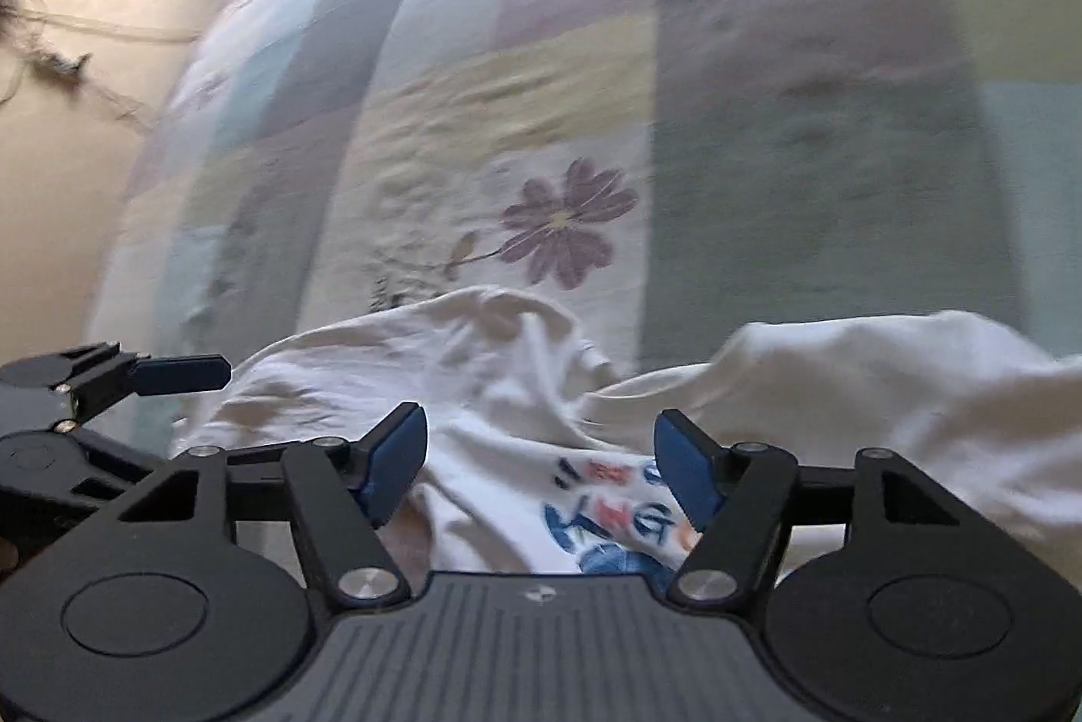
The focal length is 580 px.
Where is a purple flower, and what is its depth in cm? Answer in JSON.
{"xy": [549, 223], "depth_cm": 42.8}
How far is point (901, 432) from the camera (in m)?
0.236
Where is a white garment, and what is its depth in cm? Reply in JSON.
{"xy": [540, 477], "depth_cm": 33.4}
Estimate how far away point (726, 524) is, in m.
0.069
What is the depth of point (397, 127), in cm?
56.7
